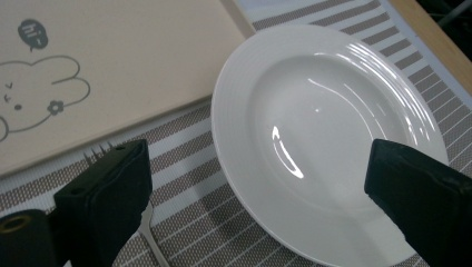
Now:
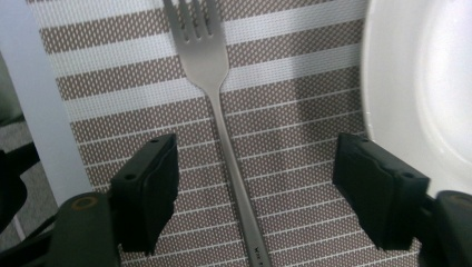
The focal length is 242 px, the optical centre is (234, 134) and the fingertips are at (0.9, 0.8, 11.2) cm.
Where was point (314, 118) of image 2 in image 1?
[221, 222]
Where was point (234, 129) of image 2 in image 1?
[168, 251]
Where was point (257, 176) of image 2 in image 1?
out of view
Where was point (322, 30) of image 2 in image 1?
[203, 166]
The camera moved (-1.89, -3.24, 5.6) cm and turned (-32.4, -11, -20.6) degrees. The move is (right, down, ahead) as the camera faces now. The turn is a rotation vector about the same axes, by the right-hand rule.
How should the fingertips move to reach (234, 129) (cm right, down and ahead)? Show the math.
Match in image 1: (168, 251)
Lens distortion: small
Corrected for the turn = (168, 251) rotated by (32.4, 11, 20.6) degrees = (210, 88)
Disparity in y = 88 − 129 = -41 px
Pixels from centre = 88 − 134 = -46 px
Depth = (focal length × move down − pixels from centre × move ahead) ÷ disparity = (242 × (-3.24) − (-46) × 5.6) ÷ (-41) = (-784.08 − (-257.6)) ÷ (-41) = -526.48 ÷ (-41) = 12.8 cm
Right of the camera = (x − centre x) × depth ÷ focal length = (234 − 234) × 12.8 ÷ 242 = 0.0 cm
Down from the camera = (y − centre y) × depth ÷ focal length = (129 − 134) × 12.8 ÷ 242 = -0.3 cm
From the fingertips = (right, down, depth) − fingertips = (0.0, -0.3, 12.8) − (0.9, 0.8, 11.2) = (-0.9, -1.1, 1.6) cm
If I closed now, would that point be between the fingertips? no
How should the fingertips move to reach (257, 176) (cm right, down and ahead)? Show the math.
Match in image 1: out of view, so can't triangulate
Depth by eye ≈ 14.0 cm
Right of the camera = (x − centre x) × depth ÷ focal length = (257 − 234) × 14.0 ÷ 242 = 1.3 cm
Down from the camera = (y − centre y) × depth ÷ focal length = (176 − 134) × 14.0 ÷ 242 = 2.4 cm
From the fingertips = (right, down, depth) − fingertips = (1.3, 2.4, 14.0) − (0.9, 0.8, 11.2) = (0.4, 1.6, 2.8) cm
If I closed now, would that point be between the fingertips? no
